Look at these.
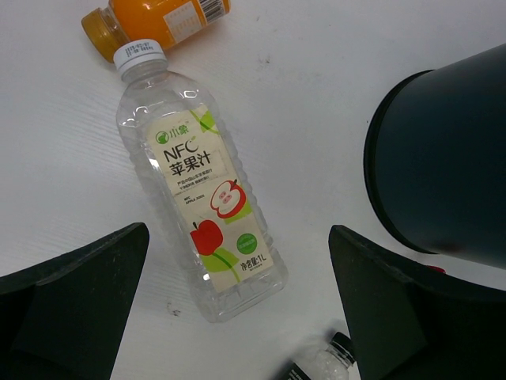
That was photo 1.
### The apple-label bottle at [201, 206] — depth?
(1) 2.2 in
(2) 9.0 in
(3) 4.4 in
2

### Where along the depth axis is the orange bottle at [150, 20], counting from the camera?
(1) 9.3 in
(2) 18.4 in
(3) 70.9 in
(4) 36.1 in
1

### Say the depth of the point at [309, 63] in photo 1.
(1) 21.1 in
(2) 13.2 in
2

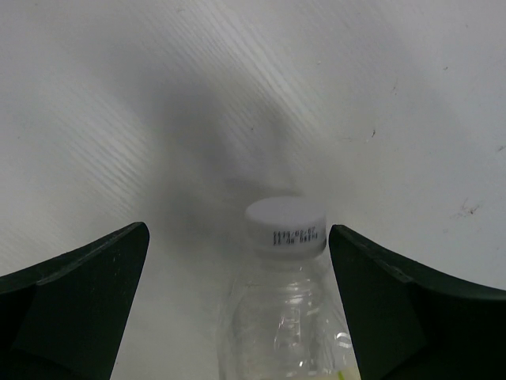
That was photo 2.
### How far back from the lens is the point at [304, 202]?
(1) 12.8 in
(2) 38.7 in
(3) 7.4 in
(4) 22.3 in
3

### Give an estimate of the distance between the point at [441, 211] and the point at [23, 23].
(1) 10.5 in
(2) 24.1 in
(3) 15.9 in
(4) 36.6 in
1

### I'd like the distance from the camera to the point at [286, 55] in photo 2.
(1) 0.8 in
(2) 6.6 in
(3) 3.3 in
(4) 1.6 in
2

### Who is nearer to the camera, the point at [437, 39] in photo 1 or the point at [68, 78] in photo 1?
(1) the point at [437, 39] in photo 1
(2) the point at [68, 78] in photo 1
2

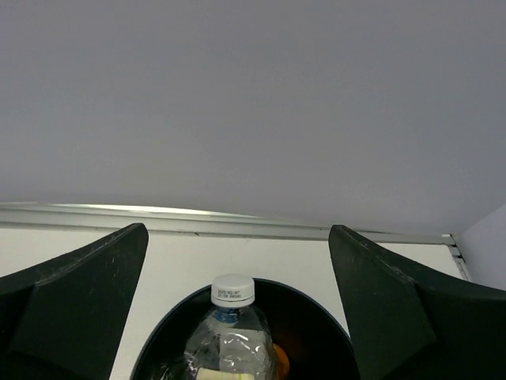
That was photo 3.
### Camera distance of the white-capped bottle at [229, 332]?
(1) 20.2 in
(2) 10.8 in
2

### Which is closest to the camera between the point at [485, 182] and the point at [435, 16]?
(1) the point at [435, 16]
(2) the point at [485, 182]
1

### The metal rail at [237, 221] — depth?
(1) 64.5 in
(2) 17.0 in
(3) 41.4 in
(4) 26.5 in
4

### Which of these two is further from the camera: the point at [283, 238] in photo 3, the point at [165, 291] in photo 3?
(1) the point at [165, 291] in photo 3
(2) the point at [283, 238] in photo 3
2

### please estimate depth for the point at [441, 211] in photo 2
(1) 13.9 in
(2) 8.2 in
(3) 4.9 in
2

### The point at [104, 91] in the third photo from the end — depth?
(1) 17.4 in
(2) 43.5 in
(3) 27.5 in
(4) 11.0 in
4

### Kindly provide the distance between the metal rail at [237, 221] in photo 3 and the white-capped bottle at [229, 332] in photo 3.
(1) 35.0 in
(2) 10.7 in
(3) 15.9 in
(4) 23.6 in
3

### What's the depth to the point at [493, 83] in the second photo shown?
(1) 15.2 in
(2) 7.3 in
2

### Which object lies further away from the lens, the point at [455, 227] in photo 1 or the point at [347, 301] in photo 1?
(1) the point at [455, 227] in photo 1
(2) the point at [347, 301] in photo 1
1

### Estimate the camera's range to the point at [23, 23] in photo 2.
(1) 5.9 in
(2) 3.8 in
1

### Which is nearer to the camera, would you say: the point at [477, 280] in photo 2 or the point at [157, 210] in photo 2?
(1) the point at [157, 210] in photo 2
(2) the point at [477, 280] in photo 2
1

